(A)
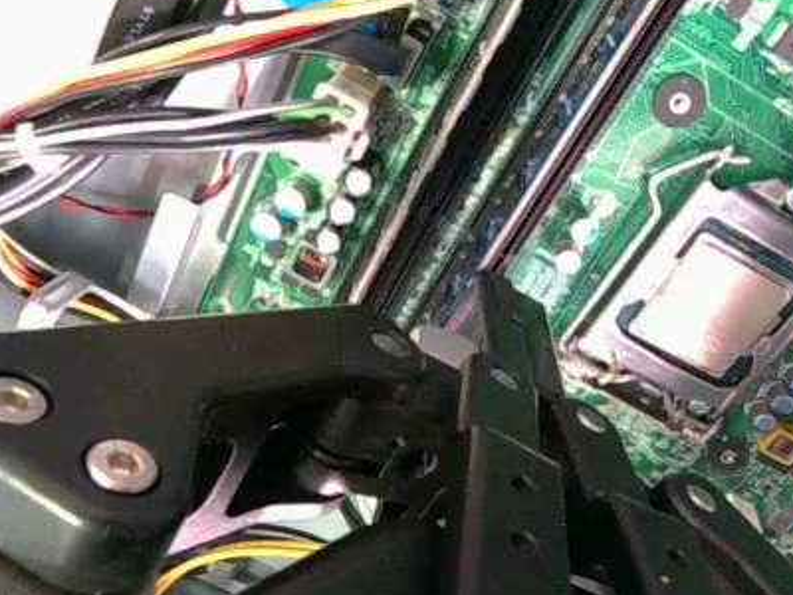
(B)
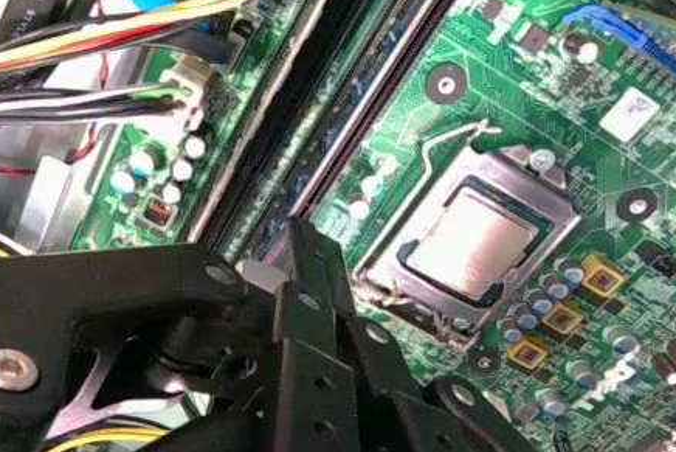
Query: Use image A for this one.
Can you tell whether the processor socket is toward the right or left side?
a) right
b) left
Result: a
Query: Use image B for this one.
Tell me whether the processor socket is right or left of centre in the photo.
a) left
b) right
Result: b
